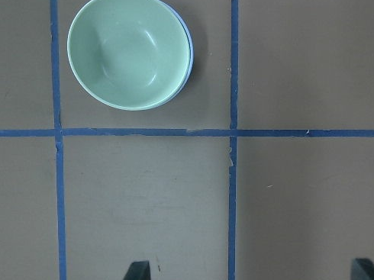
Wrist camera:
**relative position of the green bowl at (x=124, y=51) wrt fingertips in gripper coords
Use centimetres.**
14.0 centimetres left, then 14.2 centimetres up, then 31.7 centimetres forward

